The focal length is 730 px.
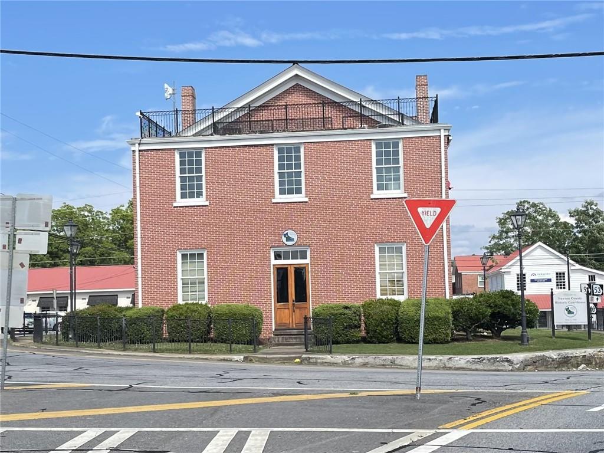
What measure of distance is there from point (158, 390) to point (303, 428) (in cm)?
427

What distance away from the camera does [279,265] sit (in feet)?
84.5

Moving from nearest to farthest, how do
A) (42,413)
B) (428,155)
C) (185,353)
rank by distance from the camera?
(42,413) → (185,353) → (428,155)

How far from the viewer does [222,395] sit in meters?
11.7

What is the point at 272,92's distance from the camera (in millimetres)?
28609

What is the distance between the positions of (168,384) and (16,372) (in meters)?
4.47

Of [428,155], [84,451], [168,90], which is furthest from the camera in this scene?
[168,90]

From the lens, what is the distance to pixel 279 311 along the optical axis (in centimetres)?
2573

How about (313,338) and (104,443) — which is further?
(313,338)

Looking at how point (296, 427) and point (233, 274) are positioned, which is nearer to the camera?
point (296, 427)

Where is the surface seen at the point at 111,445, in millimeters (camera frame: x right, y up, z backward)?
(-2087, -2404, -8000)

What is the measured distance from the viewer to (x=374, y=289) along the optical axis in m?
25.2

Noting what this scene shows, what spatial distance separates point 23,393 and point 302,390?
459 centimetres

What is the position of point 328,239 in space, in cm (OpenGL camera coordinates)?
(92, -47, -2558)

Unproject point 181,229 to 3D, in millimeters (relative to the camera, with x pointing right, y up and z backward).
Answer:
(-4291, -95, -26062)

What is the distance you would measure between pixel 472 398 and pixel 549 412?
61.6 inches

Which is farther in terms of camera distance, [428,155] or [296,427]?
[428,155]

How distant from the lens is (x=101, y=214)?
72.4 metres

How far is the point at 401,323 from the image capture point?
22.9 m

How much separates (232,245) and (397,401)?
15568mm

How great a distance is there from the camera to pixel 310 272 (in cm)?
2556

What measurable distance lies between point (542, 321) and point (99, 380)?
51660 millimetres

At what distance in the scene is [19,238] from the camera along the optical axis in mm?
12078
